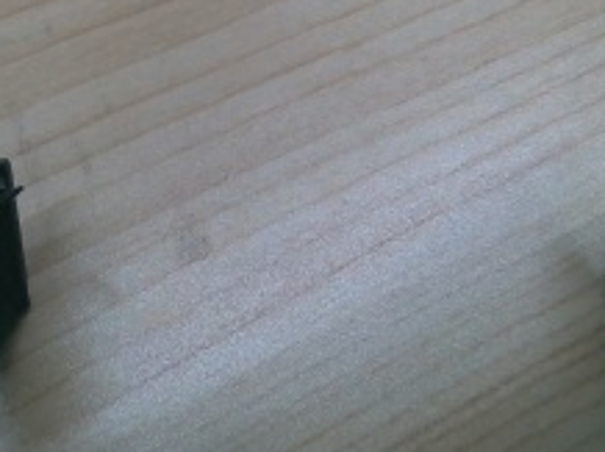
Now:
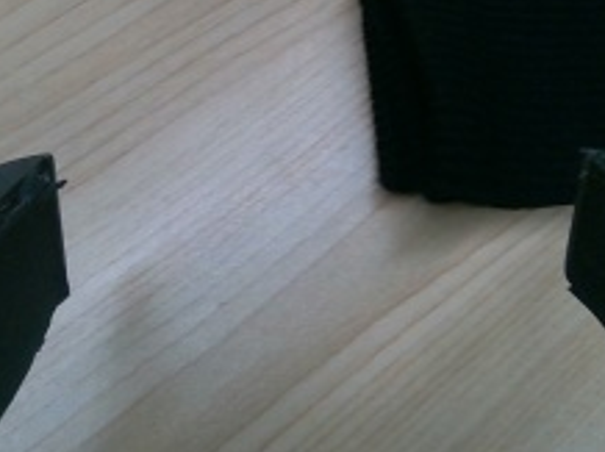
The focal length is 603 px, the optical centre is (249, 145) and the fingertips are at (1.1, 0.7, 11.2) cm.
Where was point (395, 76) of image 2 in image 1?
out of view
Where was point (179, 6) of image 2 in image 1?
out of view
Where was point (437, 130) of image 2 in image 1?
out of view
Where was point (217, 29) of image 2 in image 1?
out of view
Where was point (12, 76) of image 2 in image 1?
[380, 38]
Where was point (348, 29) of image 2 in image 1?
out of view
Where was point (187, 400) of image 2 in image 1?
out of view
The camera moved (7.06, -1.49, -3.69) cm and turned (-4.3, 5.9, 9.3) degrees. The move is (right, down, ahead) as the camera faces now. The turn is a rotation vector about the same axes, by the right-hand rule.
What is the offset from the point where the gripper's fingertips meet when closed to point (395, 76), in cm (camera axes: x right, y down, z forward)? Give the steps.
In image 1: out of view, so can't triangulate
Depth by eye ~ 15.5 cm
Right of the camera = (x - centre x) * depth / focal length = (395 - 249) * 15.5 / 603 = 3.8 cm
Down from the camera = (y - centre y) * depth / focal length = (76 - 145) * 15.5 / 603 = -1.8 cm
From the fingertips = (right, down, depth) - fingertips = (3.8, -1.8, 15.5) - (1.1, 0.7, 11.2) = (2.7, -2.5, 4.3) cm
Would the fingertips close on that exact spot? no
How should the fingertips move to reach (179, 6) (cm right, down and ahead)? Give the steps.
In image 1: out of view, so can't triangulate
Depth by eye ~ 16.5 cm
Right of the camera = (x - centre x) * depth / focal length = (179 - 249) * 16.5 / 603 = -1.9 cm
Down from the camera = (y - centre y) * depth / focal length = (6 - 145) * 16.5 / 603 = -3.8 cm
From the fingertips = (right, down, depth) - fingertips = (-1.9, -3.8, 16.5) - (1.1, 0.7, 11.2) = (-3.0, -4.5, 5.3) cm
Would the fingertips close on that exact spot? no
